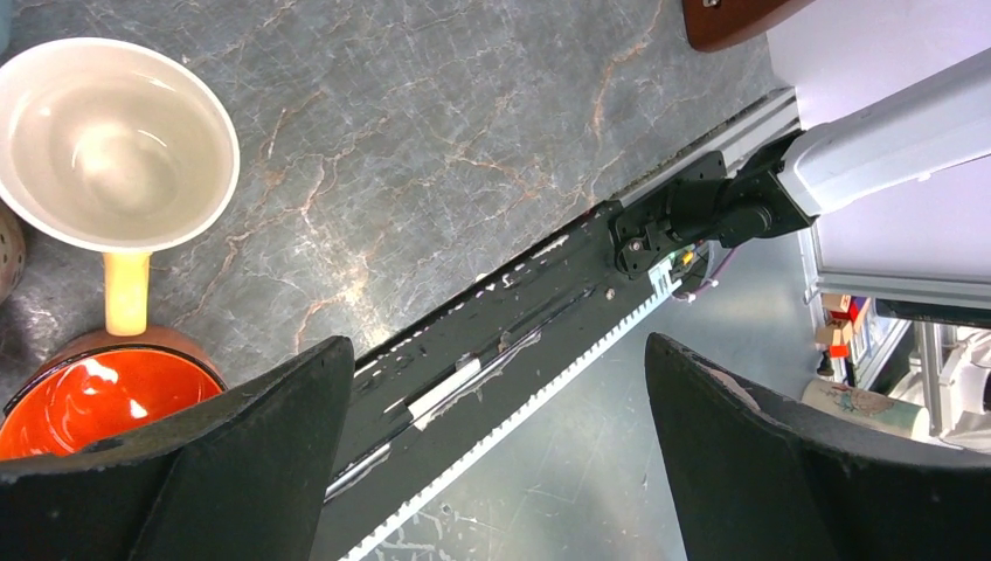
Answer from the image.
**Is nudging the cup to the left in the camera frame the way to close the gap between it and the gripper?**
No

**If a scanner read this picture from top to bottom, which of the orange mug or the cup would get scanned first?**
The cup

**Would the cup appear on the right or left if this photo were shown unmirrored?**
Left

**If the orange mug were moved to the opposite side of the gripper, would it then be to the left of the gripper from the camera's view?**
No

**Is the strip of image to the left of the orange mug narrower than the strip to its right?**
Yes

